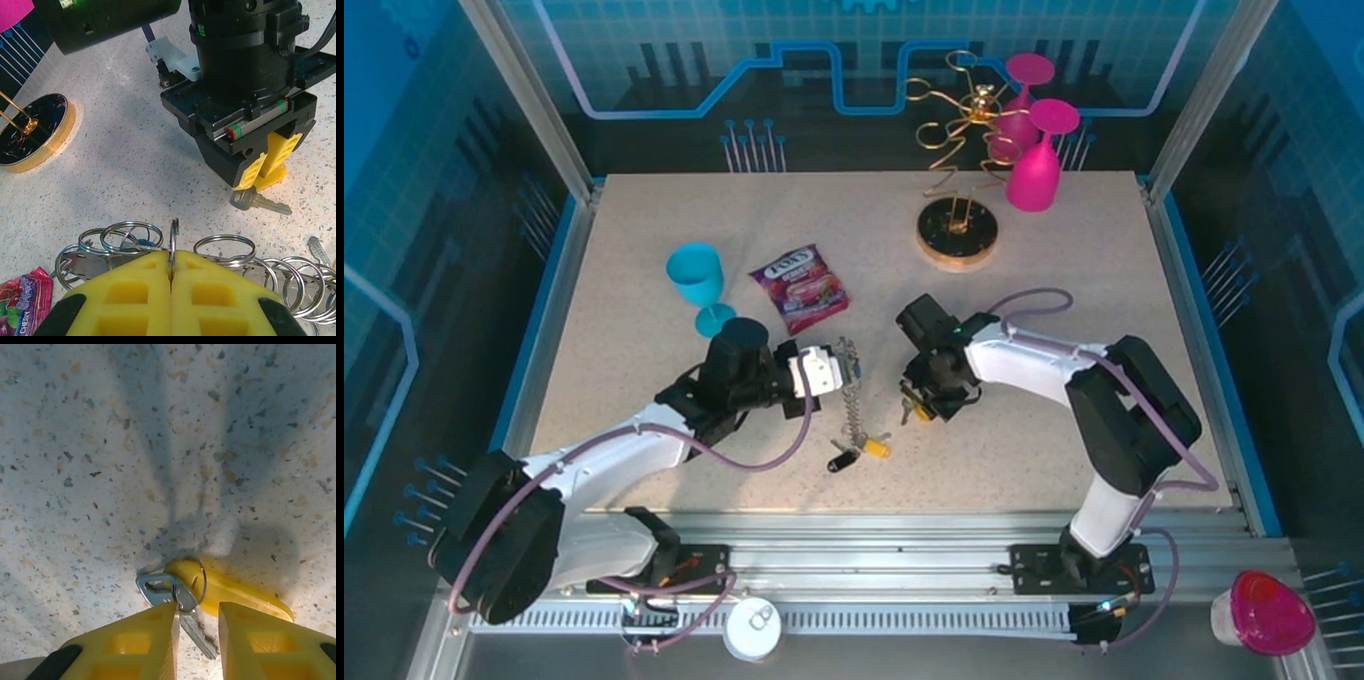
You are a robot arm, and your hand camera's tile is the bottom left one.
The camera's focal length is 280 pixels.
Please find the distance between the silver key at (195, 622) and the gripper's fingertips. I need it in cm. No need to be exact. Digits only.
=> 2
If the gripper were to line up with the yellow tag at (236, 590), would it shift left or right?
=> right
